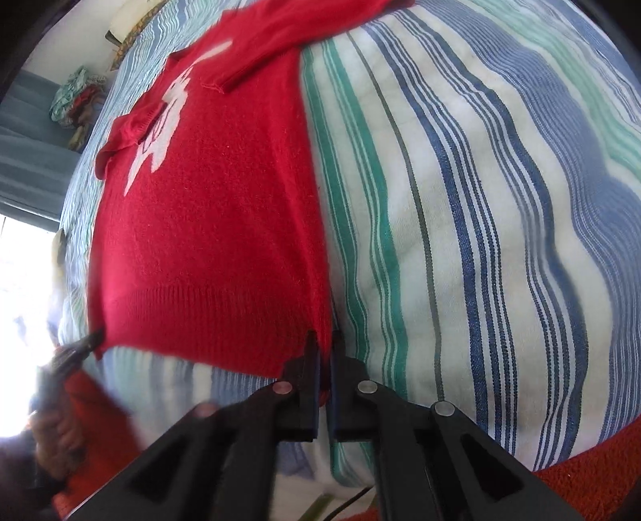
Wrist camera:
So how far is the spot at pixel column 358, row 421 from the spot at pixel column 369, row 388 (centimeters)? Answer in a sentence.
Measured point to point, the spot at pixel column 358, row 421 and the spot at pixel column 369, row 388 are 1.3 cm apart.
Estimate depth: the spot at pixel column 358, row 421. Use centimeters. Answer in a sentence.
The spot at pixel column 358, row 421 sits 6.6 cm from the camera.
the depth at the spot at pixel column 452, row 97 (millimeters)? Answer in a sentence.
Looking through the camera, the spot at pixel column 452, row 97 is about 90 mm away.
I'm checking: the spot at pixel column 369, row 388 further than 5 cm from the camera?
Yes
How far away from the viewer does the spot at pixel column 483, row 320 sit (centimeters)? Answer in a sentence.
Measured from the camera, the spot at pixel column 483, row 320 is 7.8 cm away.
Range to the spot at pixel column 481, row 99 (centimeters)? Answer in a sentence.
Looking through the camera, the spot at pixel column 481, row 99 is about 8.3 cm away.
